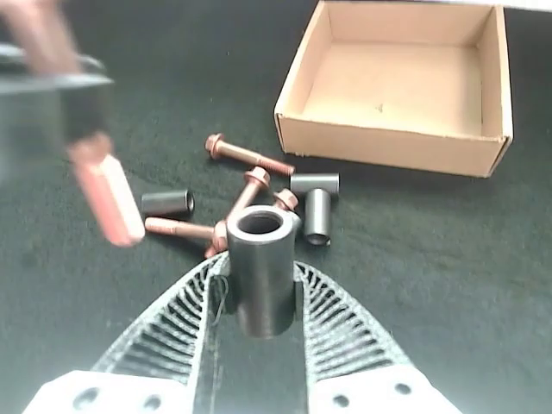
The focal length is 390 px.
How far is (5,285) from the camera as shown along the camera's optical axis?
0.287 meters

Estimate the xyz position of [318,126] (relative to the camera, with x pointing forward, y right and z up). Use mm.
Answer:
(285, 24, 59)

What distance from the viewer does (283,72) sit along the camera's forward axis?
37.7 centimetres

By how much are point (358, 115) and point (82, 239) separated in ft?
0.792

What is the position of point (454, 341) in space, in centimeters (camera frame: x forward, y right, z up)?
(22.6, 9.8, -7.8)

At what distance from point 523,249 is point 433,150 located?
3.37 inches

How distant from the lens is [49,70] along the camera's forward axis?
9.7cm

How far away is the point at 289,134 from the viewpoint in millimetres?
301

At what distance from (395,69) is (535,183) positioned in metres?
0.152

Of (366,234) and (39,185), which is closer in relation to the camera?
(366,234)

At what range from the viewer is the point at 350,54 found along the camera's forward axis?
1.213ft

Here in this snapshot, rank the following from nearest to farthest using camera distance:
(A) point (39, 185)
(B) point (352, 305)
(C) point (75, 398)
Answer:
1. (C) point (75, 398)
2. (B) point (352, 305)
3. (A) point (39, 185)

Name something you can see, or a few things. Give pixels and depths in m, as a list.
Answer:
- dark sleeve (261, 268): 0.112 m

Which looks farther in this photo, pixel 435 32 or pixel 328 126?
pixel 435 32

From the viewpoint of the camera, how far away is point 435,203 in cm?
27.7

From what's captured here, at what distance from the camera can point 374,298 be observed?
0.803 ft

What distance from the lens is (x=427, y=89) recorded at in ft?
1.091

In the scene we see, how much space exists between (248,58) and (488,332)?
32.2 centimetres
